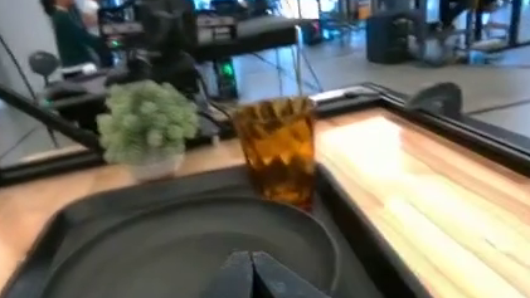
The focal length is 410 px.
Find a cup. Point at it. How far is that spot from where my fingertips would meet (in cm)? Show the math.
Where the fingertips would meet: pixel (254, 267), depth ≈ 10.9 cm
Cup: pixel (275, 123), depth ≈ 42.3 cm
Forward = object depth - fingertip depth = 42.3 - 10.9 = 31.4 cm
Right of the fingertips ≈ 5.2 cm
Down from the fingertips ≈ -9.6 cm
Total distance = √(forward² + right² + down²) = √(31.4² + 5.2² + (-9.6)²) = 33.2 cm
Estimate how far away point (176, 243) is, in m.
0.420
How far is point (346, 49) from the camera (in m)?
5.149
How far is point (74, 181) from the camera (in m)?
0.699
